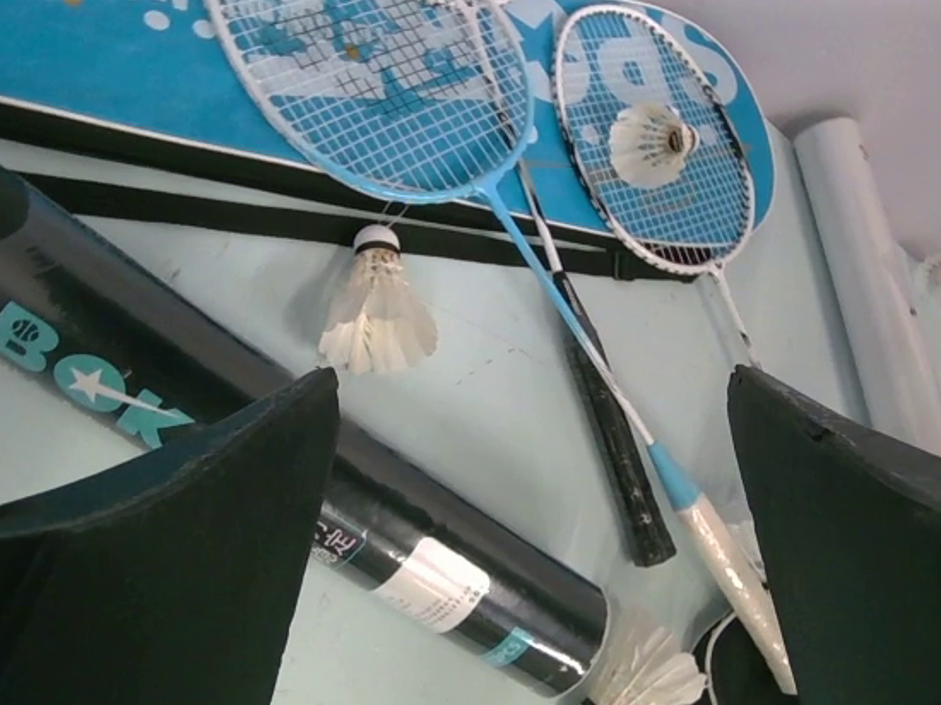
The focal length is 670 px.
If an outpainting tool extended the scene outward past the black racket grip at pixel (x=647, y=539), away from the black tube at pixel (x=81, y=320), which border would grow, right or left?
Right
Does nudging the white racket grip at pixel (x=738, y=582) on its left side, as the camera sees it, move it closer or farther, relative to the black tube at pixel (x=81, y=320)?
Farther
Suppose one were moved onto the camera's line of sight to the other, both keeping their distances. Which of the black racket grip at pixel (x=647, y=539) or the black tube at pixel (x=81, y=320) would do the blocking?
The black tube
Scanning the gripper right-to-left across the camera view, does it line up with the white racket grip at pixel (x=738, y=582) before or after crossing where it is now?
Before
